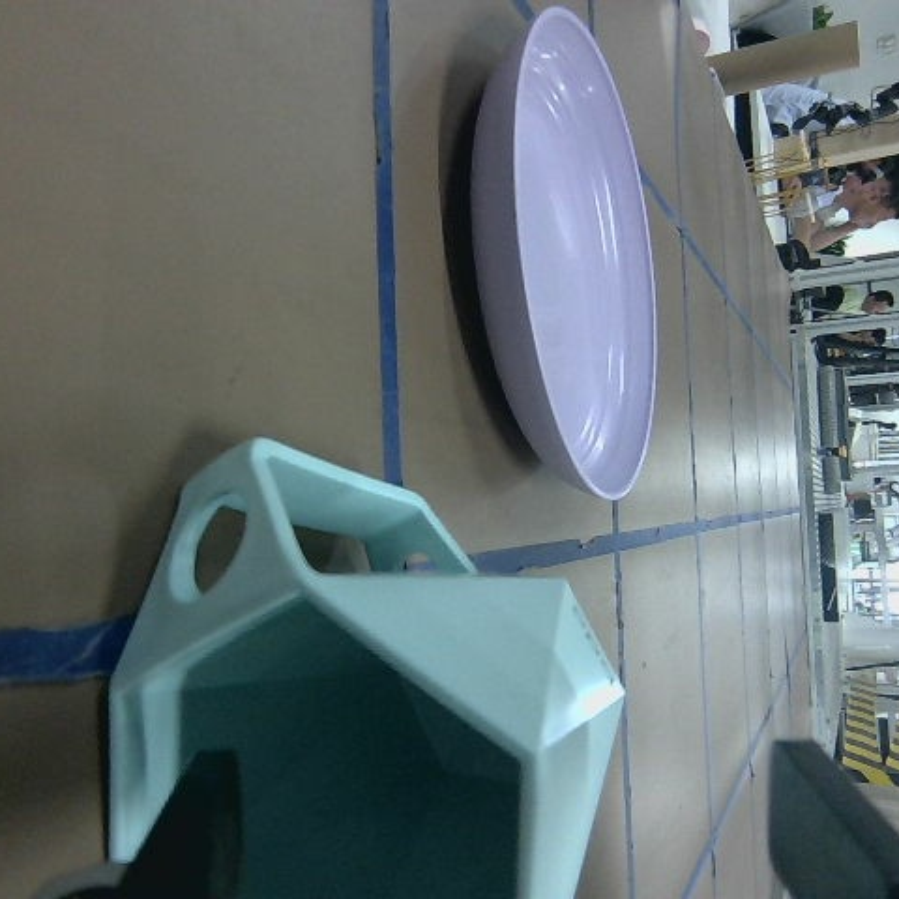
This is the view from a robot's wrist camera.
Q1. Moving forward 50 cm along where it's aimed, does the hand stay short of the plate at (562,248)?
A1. no

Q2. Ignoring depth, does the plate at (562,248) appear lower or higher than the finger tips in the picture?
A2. The plate at (562,248) is higher in the picture.

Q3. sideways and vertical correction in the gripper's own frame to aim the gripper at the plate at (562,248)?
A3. You'd move 4.5 cm to the right and 12.4 cm up.

